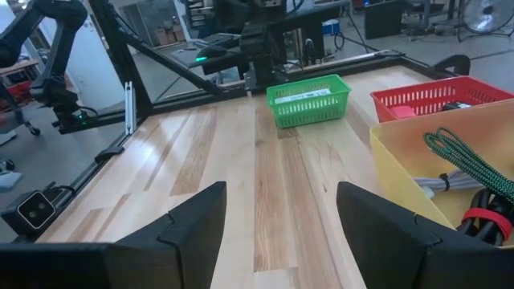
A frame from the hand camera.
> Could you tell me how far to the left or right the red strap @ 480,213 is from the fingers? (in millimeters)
right: 184
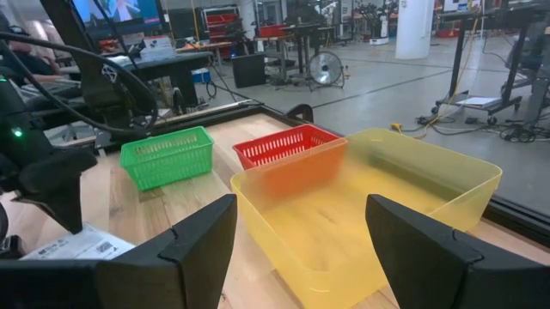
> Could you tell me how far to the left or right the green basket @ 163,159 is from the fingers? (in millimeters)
left: 197
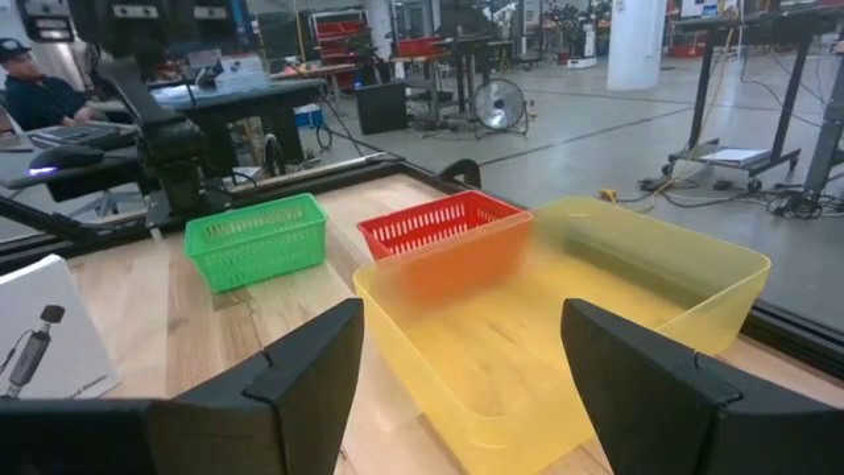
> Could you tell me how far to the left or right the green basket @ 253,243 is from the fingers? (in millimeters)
left: 194
